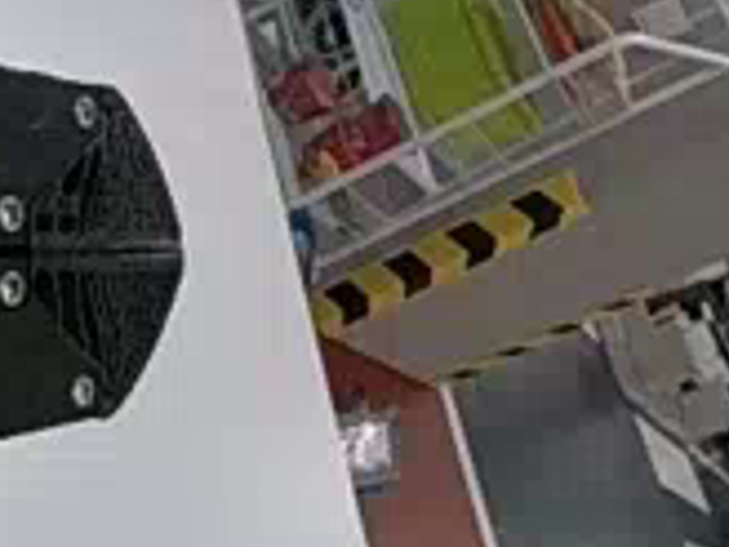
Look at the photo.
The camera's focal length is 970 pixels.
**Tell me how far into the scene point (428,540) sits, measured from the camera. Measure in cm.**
284.8 cm

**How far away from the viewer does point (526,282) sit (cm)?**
272.5 cm

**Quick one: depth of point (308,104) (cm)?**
197.3 cm

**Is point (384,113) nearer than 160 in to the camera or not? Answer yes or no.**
yes

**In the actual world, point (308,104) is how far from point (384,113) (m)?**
0.154 m

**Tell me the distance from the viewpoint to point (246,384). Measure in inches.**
21.7 in

